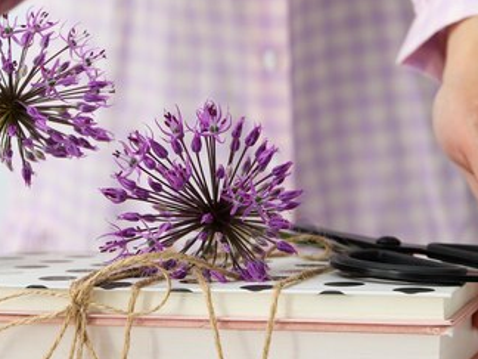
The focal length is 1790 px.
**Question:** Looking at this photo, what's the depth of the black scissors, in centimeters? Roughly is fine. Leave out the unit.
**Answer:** 67

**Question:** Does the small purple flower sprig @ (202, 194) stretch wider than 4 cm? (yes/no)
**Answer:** yes

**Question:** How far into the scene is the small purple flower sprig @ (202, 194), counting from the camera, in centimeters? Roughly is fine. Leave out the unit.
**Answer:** 64

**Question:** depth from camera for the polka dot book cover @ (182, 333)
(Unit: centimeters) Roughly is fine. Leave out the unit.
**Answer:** 62

